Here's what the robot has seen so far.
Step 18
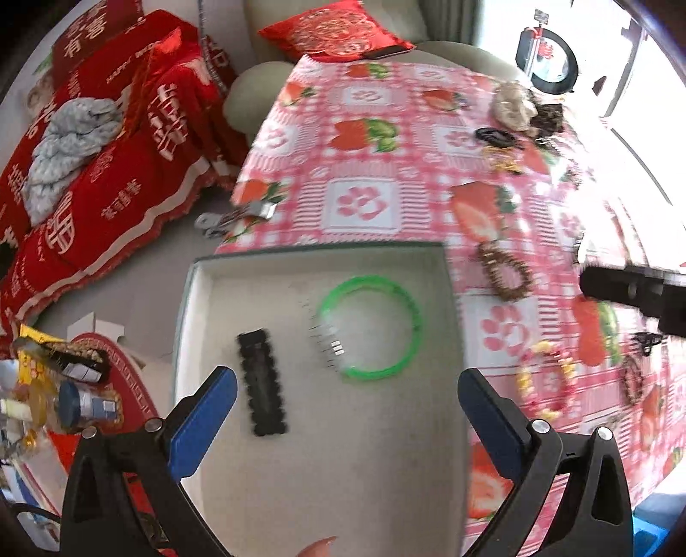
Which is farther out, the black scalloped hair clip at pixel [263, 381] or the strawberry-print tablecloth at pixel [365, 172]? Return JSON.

{"result": "strawberry-print tablecloth"}

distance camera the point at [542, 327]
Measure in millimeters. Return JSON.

{"result_mm": 186}

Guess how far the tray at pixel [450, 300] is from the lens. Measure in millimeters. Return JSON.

{"result_mm": 176}

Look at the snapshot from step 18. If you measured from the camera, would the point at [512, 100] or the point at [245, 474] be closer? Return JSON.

{"result": "point at [245, 474]"}

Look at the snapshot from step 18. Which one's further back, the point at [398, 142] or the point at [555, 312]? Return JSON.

{"result": "point at [398, 142]"}

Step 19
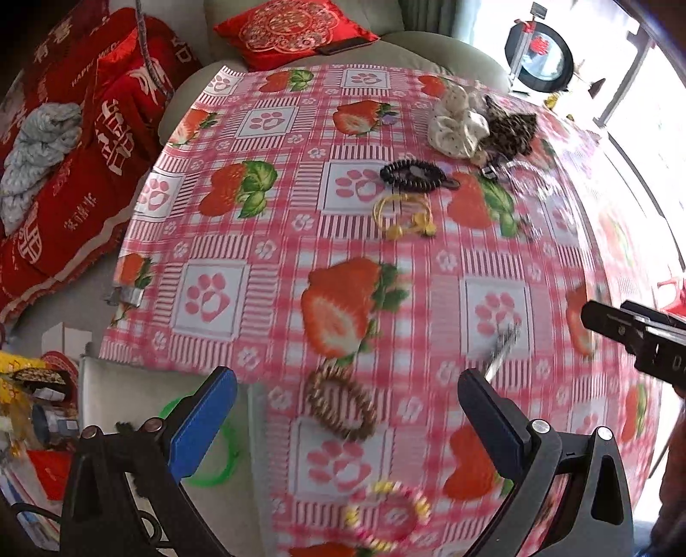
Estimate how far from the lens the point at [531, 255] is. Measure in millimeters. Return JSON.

{"result_mm": 216}

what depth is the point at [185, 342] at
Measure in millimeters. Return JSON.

{"result_mm": 199}

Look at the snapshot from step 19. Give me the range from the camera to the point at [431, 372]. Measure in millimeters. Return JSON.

{"result_mm": 187}

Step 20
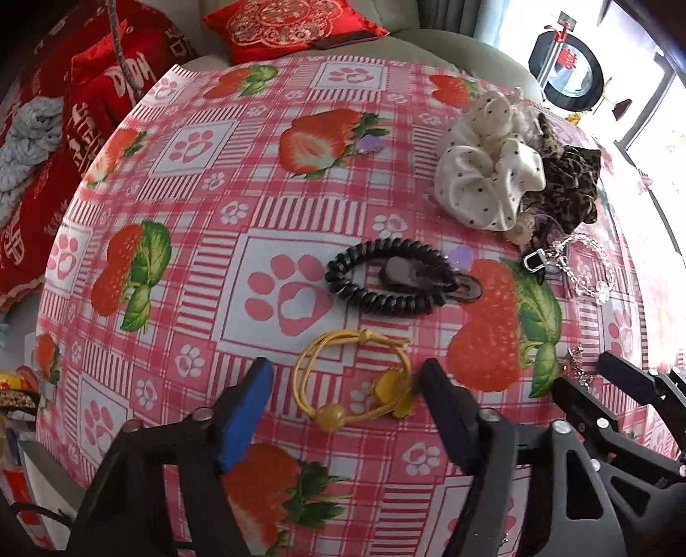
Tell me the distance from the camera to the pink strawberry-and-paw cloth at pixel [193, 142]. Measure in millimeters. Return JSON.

{"result_mm": 182}

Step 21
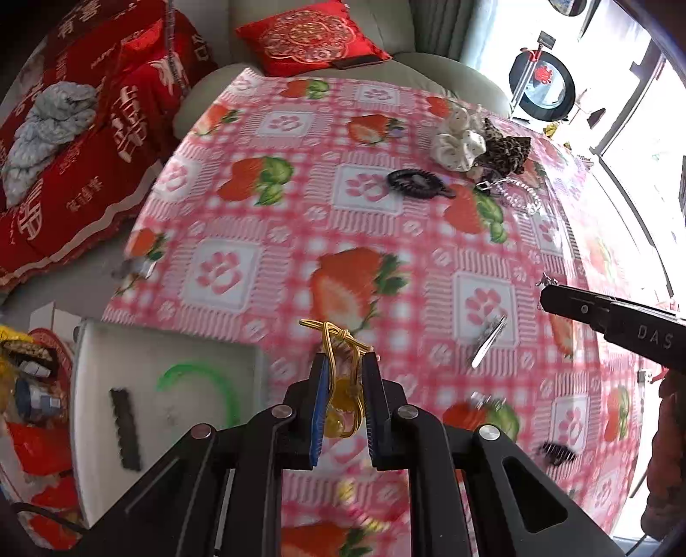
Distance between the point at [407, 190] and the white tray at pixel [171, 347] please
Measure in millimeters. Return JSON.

{"result_mm": 277}

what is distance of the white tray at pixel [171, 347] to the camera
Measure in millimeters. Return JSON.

{"result_mm": 191}

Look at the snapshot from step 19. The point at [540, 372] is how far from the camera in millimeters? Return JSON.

{"result_mm": 182}

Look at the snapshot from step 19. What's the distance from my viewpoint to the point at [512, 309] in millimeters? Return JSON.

{"result_mm": 201}

